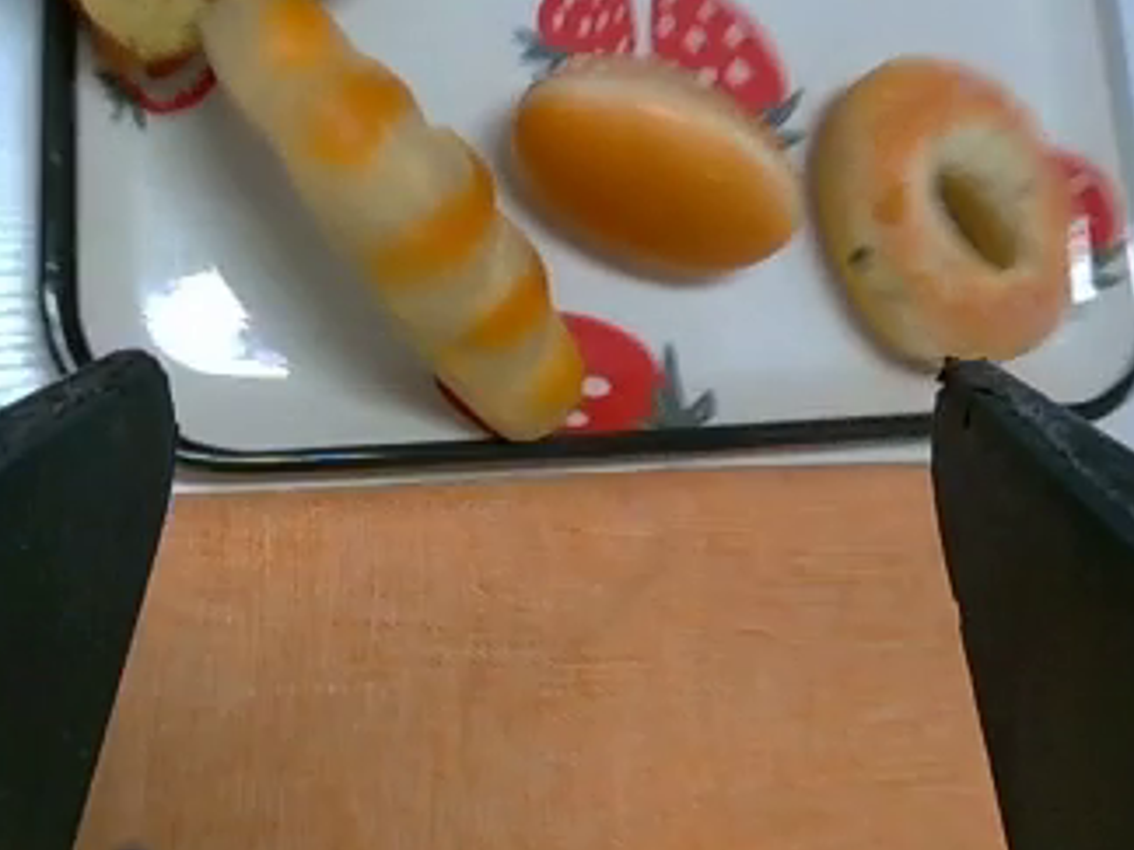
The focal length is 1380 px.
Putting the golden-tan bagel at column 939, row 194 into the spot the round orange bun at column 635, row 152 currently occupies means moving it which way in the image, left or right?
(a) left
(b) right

(a)

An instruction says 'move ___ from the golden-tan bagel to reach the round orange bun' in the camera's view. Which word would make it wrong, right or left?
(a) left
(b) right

(b)

